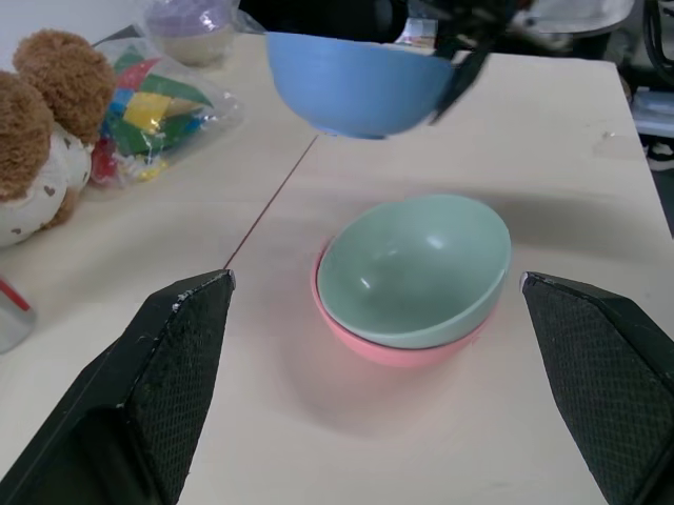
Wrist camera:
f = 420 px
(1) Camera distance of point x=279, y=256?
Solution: Approximately 0.359 m.
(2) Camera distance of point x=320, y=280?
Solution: Approximately 0.271 m.
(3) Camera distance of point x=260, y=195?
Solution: Approximately 0.419 m.
